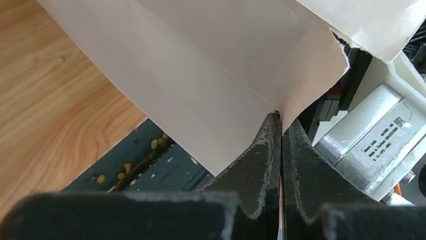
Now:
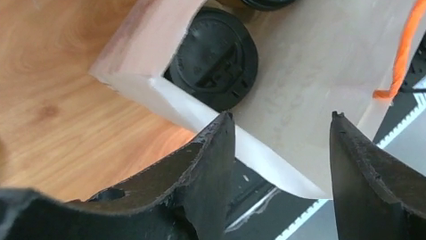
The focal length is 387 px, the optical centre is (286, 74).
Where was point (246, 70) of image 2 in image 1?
hidden
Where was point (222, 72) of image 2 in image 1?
hidden
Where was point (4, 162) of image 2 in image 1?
out of view
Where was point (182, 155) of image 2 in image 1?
on the gripper
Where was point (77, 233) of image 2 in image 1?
on the gripper
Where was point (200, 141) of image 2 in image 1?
on the gripper
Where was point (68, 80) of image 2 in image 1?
out of view
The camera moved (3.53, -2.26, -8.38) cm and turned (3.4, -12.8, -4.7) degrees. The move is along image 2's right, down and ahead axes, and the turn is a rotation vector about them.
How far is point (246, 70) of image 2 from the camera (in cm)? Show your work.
In image 1: hidden, so can't triangulate
Depth: about 33.4 cm
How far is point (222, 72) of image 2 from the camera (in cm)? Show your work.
In image 1: hidden, so can't triangulate
Depth: about 32.2 cm
